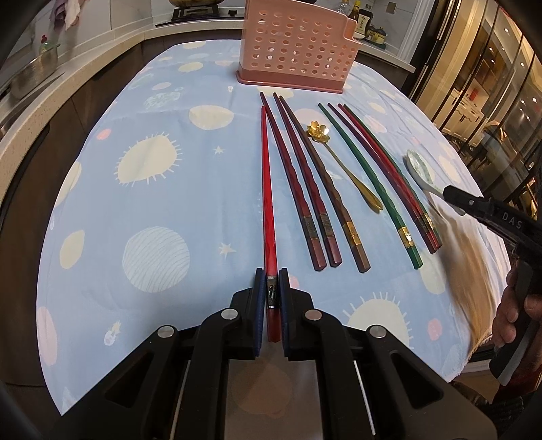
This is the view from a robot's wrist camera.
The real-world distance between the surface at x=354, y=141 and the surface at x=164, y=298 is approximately 0.25 m.
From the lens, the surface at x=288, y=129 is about 0.21 m away.
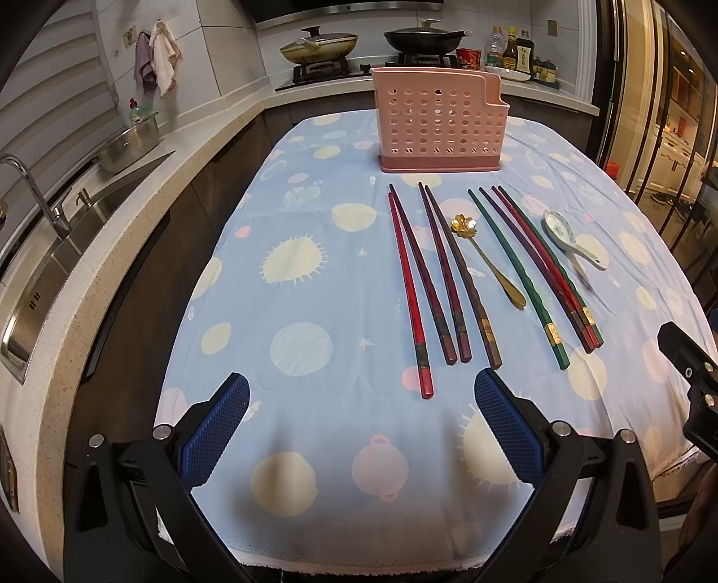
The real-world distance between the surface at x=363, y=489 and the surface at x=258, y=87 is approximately 1.41 m.
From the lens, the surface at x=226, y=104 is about 0.71 m away.
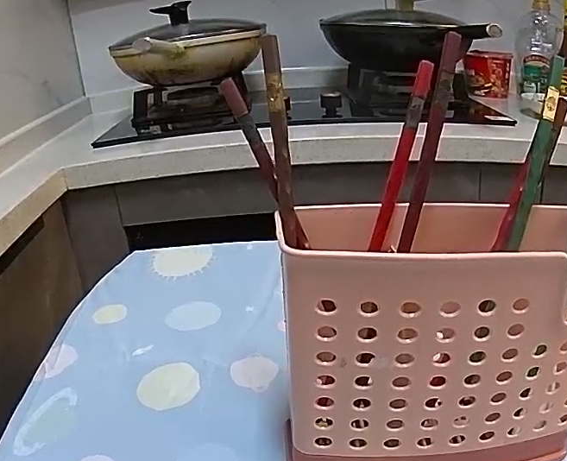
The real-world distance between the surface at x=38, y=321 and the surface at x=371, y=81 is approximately 0.79 m.
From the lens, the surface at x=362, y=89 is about 1.10 m away.
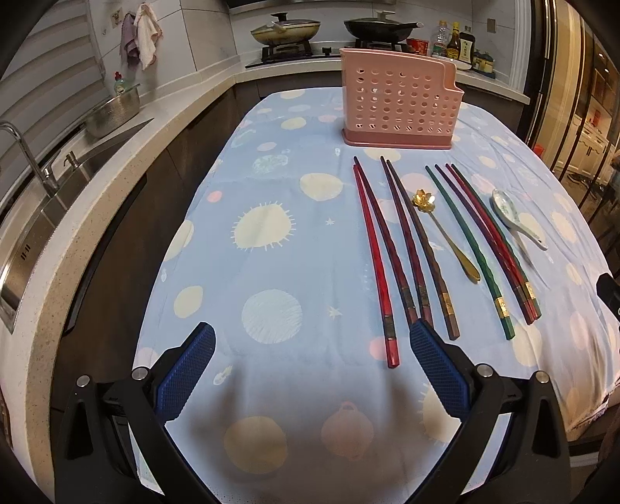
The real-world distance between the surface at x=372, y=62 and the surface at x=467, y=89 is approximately 0.84 m.
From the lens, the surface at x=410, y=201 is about 0.24 m away.
